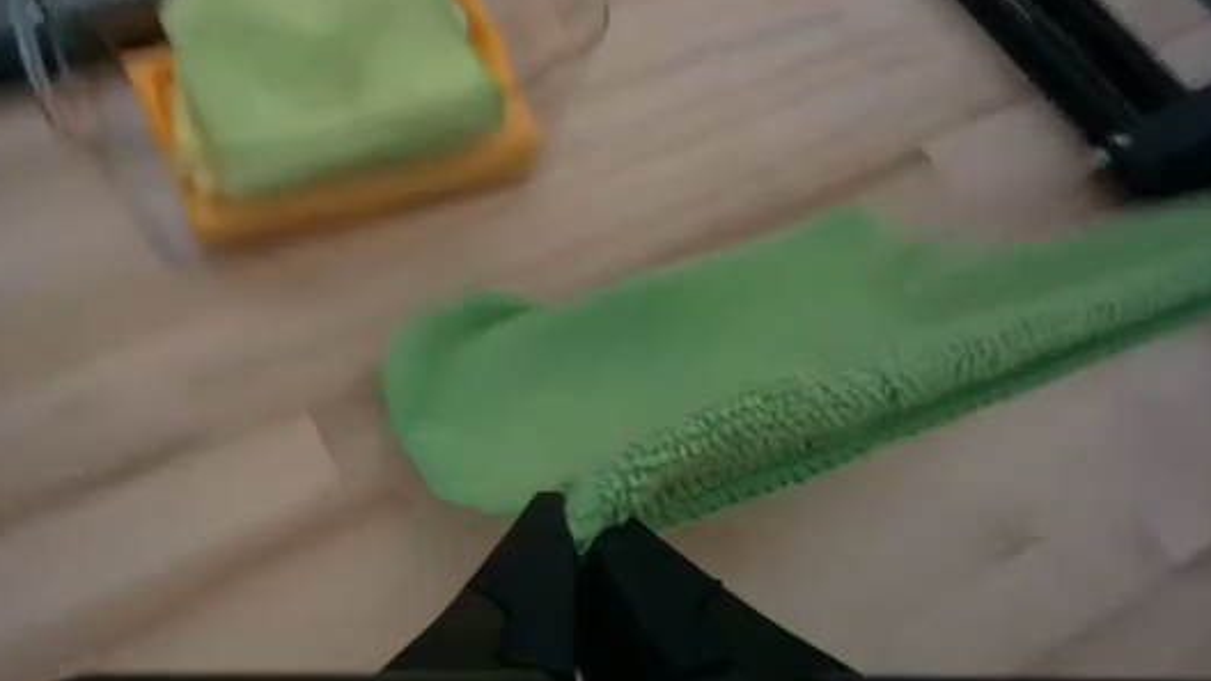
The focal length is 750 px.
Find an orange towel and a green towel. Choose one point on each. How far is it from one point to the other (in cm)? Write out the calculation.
Orange towel: at (349, 200), depth ≈ 40.6 cm
Green towel: at (340, 85), depth ≈ 39.2 cm
Difference in the image plane ≈ 5.7 cm
Depth difference = 40.6 - 39.2 = 1.4 cm
Distance = sqrt(difference in the image plane^2 + depth difference^2) = sqrt(5.7^2 + 1.4^2) = 5.9 cm
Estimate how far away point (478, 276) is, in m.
0.403
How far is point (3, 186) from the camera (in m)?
0.397
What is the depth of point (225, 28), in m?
0.389
